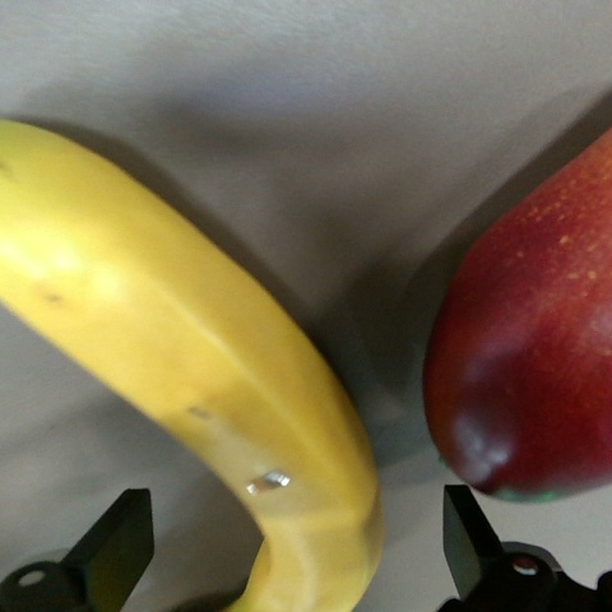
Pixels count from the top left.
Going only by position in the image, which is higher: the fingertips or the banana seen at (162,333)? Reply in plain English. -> In the image, the banana seen at (162,333) appears higher than the fingertips.
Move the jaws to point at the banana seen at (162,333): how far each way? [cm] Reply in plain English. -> Translate 2.5 cm to the left and 6.3 cm up.
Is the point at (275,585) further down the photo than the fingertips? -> Yes.
